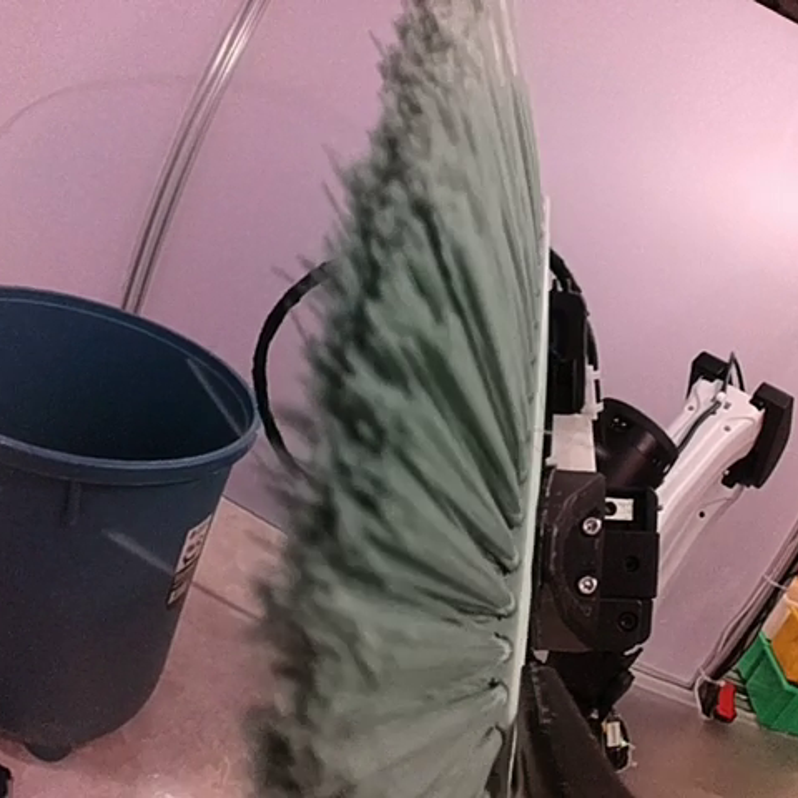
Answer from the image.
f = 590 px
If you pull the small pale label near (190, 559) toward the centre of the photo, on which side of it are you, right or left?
right
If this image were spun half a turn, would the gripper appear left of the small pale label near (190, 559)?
yes
